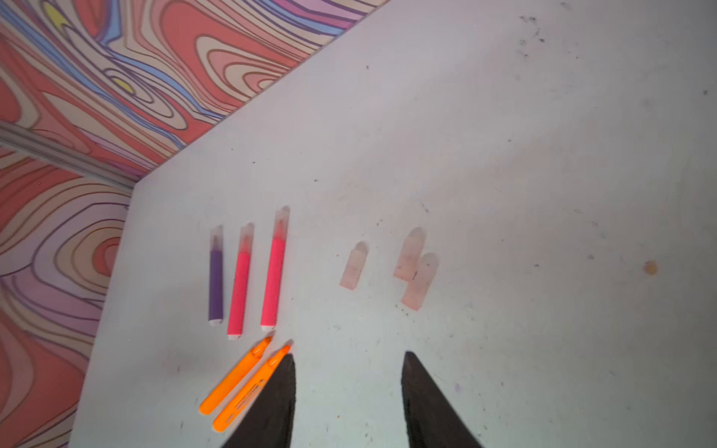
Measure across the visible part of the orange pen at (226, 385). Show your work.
True size ≈ 11.9 cm
Opposite edges: (201, 413), (271, 337)
Apparent size = sqrt((271 - 201)^2 + (413 - 337)^2) = 103 px
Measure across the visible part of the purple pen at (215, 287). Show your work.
True size ≈ 14.3 cm
Opposite edges: (215, 326), (217, 226)
Apparent size = sqrt((217 - 215)^2 + (326 - 226)^2) = 100 px
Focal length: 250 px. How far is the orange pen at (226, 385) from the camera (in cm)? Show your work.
Depth = focal length * true size / apparent size = 250 * 11.9 / 103 = 28.9 cm
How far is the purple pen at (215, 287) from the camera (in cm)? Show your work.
Depth = focal length * true size / apparent size = 250 * 14.3 / 100 = 35.8 cm
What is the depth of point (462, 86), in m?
0.254
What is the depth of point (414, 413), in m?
0.076
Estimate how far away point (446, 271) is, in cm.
21.1
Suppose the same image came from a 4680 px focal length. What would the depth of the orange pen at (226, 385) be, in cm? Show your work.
Depth = focal length * true size / apparent size = 4680 * 11.9 / 103 = 540.7 cm
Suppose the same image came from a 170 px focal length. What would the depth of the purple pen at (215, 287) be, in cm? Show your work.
Depth = focal length * true size / apparent size = 170 * 14.3 / 100 = 24.3 cm
